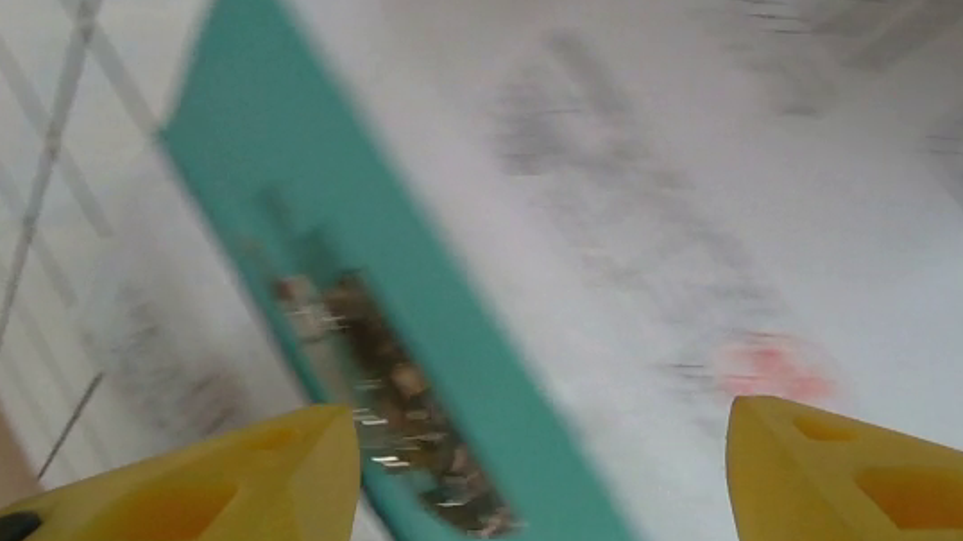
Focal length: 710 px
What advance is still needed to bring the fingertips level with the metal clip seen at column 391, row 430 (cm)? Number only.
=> 11.6
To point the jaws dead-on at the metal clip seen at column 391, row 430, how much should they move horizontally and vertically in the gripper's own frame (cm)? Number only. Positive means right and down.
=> (-5.0, 12.0)
